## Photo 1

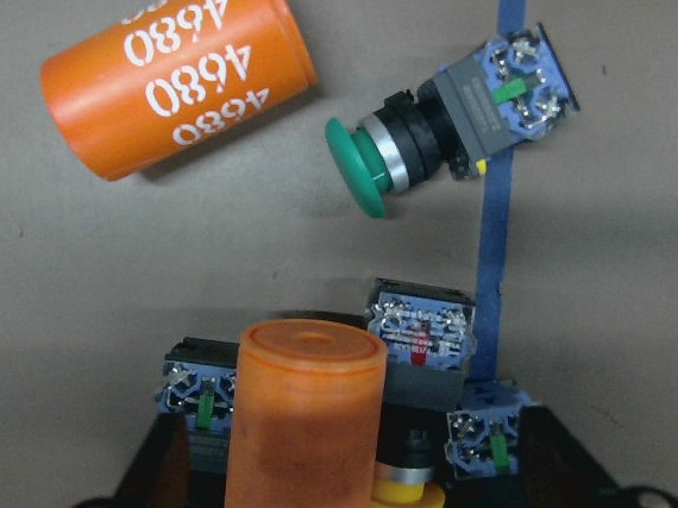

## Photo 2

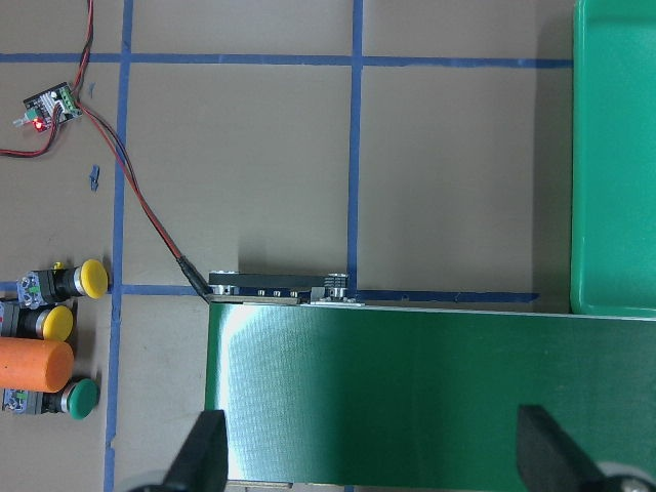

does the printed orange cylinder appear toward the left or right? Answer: left
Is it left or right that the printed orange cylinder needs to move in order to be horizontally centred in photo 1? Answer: right
